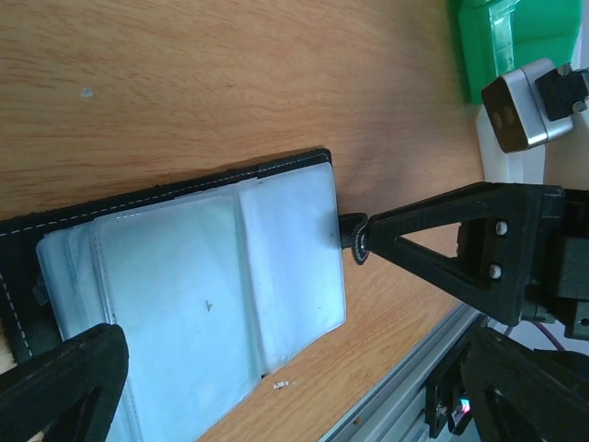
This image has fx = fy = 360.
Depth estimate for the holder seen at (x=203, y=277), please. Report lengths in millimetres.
Estimated at 136 mm.
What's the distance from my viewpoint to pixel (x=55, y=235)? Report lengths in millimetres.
I'd say 99 mm.
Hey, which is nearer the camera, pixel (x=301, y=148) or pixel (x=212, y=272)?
Pixel (x=212, y=272).
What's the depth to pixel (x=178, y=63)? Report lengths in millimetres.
About 132 mm.
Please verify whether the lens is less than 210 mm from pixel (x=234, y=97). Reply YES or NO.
YES
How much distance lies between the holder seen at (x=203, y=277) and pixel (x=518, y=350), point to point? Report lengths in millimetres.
The distance is about 101 mm.
